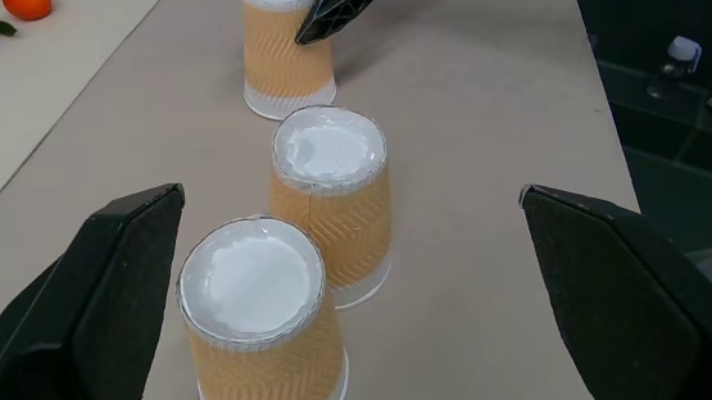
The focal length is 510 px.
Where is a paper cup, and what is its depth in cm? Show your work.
Pixel: (255, 305)
Edge pixels: (192, 352), (336, 319)
Span in pixels = √((336 − 192)² + (352 − 319)²) = 148 px
True span ≈ 5.3 cm
Depth = focal length × true span / span in pixels = 510 × 5.3 / 148 = 18.3 cm
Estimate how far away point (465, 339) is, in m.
0.24
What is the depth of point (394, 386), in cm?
22.6
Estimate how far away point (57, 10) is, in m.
0.47
